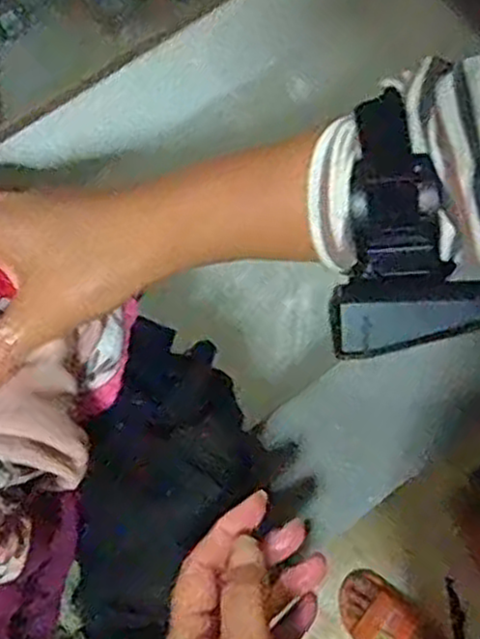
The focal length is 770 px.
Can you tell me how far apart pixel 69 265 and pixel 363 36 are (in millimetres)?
482

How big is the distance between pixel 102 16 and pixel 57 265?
0.347m

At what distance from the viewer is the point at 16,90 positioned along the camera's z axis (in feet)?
2.036

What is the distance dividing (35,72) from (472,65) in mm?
419

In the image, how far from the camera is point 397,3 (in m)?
0.667

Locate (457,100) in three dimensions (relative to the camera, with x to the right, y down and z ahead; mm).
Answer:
(85, -86, 296)

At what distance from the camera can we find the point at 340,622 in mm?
1240

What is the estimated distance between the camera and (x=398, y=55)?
711 mm

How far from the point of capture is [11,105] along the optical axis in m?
0.610

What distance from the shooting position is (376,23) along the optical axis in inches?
27.29

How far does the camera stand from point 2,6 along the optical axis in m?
0.580

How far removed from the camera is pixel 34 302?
1.115 feet

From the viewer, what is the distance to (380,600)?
46.89 inches

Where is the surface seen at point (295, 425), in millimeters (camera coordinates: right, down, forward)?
(35, 67, 496)

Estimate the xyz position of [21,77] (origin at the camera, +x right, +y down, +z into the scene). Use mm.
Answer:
(-176, -196, 617)
